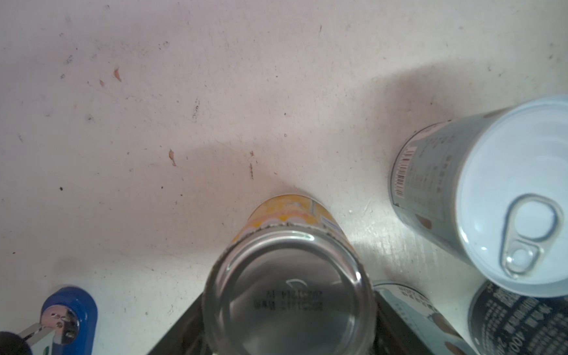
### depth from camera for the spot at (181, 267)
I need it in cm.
16.1 centimeters

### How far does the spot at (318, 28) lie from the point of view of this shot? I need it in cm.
14.1 centimeters

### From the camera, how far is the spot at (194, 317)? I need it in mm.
82 millimeters

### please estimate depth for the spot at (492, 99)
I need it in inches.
5.4 inches

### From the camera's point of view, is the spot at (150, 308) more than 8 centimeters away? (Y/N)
Y

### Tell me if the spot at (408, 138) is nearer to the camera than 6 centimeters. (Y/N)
N

